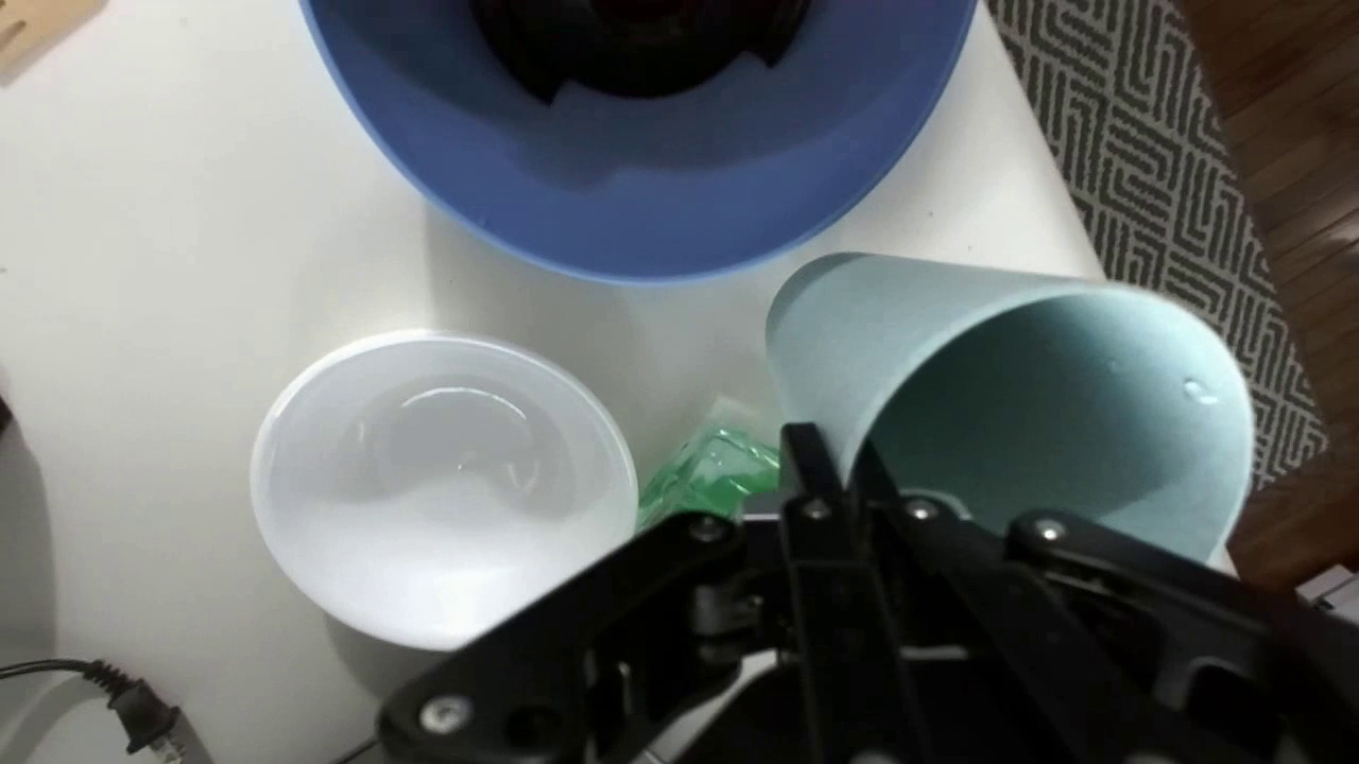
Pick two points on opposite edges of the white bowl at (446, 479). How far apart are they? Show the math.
True size ≈ 13.0 cm
Edge pixels: (284, 570), (579, 383)
Size in pixels = sqrt((579 - 284)^2 + (570 - 383)^2) = 349 px
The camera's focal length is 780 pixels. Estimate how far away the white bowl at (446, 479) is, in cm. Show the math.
Distance from the camera = focal length * true size / size in pixels = 780 * 13.0 / 349 = 29.1 cm
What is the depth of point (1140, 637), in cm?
10.9
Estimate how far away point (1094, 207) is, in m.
1.27
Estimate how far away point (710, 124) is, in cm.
26.6
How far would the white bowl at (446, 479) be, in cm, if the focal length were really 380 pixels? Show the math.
Distance from the camera = focal length * true size / size in pixels = 380 * 13.0 / 349 = 14.2 cm
